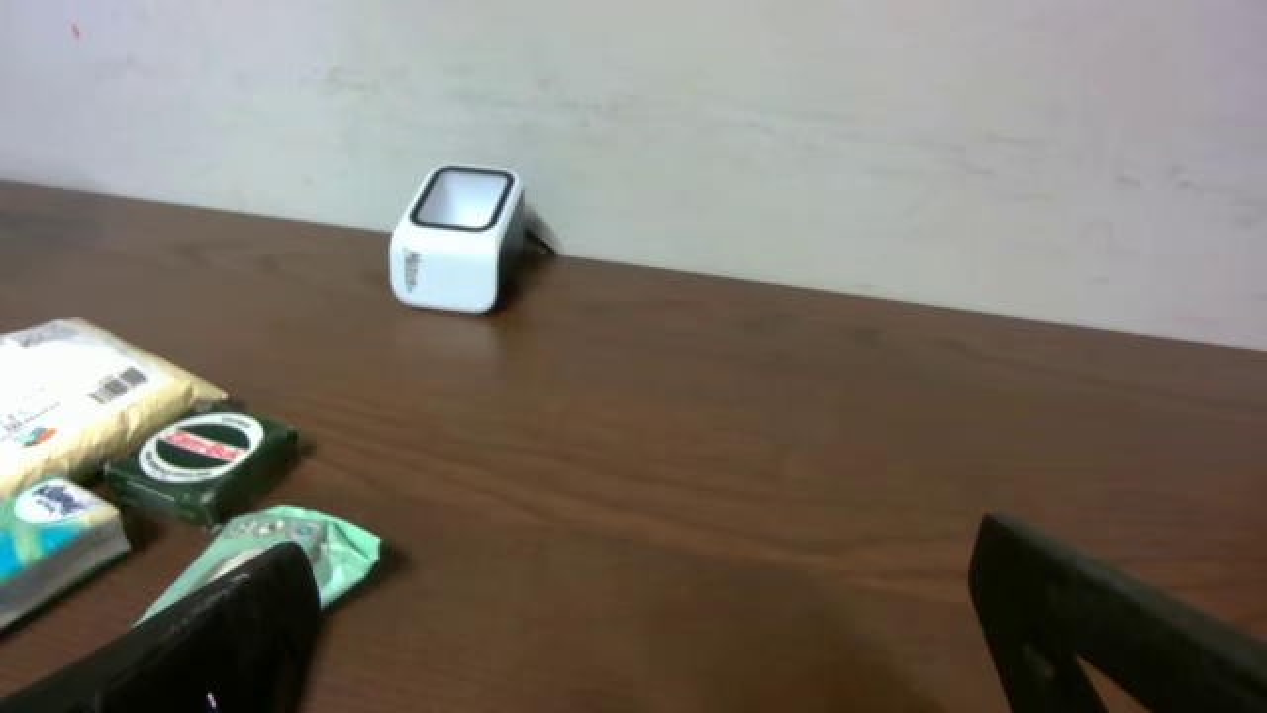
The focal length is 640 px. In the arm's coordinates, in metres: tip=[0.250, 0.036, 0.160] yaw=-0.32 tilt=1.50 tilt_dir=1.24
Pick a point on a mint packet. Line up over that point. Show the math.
Mint packet: pixel (341, 553)
Where the gripper would land: below the picture
Error right in the picture ≈ -0.116 m
Error up in the picture ≈ 0.136 m
Picture right, in the arm's axes = (cos(yaw), sin(yaw)) = (cos(-0.32), sin(-0.32)) = (0.949, -0.315)
Picture up, in the arm's axes = (-sin(yaw), cos(yaw)) = (0.315, 0.949)
Move = error right × picture right + error up × picture up = -0.116 × (0.949, -0.315) + 0.136 × (0.315, 0.949) = (-0.067, 0.166) m
Target = tip + move = (0.250, 0.036) + (-0.067, 0.166) = (0.183, 0.202) m
Distance to move = √((-0.067)² + 0.166²) = 0.179 m
Already lined up (within 0.02 m)? 0.179 ≥ 0.02, so no
